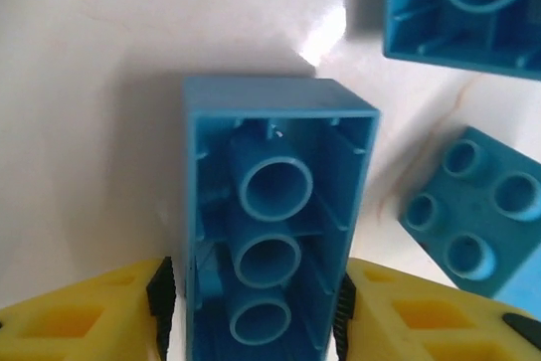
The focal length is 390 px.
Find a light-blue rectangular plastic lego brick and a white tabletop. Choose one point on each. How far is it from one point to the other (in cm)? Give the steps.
Light-blue rectangular plastic lego brick: pixel (273, 232), depth ≈ 7.7 cm
White tabletop: pixel (44, 93), depth ≈ 7.5 cm
Difference in the image plane ≈ 5.2 cm
Depth difference = 7.7 − 7.5 = 0.2 cm
Total distance = √(difference in the image plane² + depth difference²) = √(5.2² + 0.2²) = 5.2 cm
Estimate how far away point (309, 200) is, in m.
0.084
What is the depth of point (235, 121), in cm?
7.8
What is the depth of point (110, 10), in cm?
7.1
